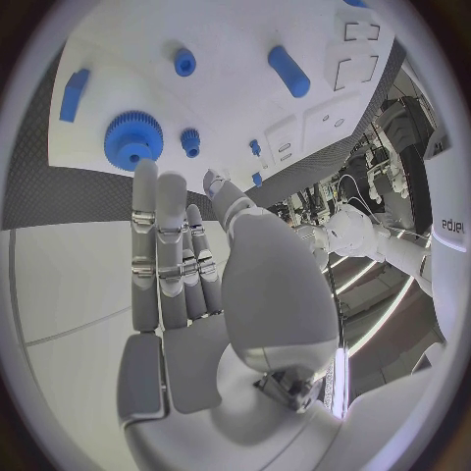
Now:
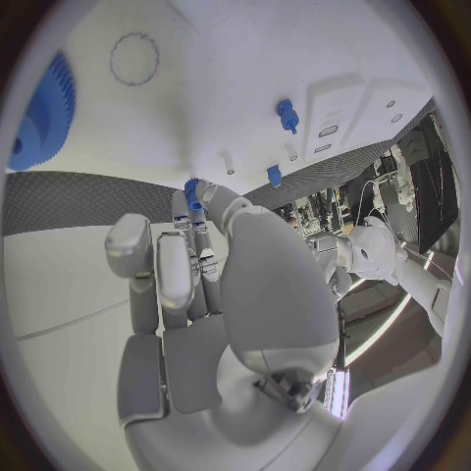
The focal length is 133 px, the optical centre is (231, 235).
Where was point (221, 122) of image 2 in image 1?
[222, 155]
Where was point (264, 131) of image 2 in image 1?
[245, 156]
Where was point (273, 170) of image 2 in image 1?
[256, 176]
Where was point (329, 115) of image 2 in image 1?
[280, 140]
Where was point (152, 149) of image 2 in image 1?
[187, 170]
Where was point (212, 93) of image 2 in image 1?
[218, 145]
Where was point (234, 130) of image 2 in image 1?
[228, 158]
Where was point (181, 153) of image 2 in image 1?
[201, 171]
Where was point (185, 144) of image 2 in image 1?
[204, 167]
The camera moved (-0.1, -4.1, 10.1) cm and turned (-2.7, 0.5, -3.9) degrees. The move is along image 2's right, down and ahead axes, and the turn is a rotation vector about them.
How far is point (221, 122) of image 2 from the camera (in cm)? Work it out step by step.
Match in image 1: (222, 155)
Lens distortion: too large to triangulate
Estimated depth ≈ 8.7 cm
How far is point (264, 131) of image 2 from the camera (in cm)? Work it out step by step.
Match in image 1: (245, 156)
Lens distortion: too large to triangulate
Estimated depth ≈ 10.9 cm
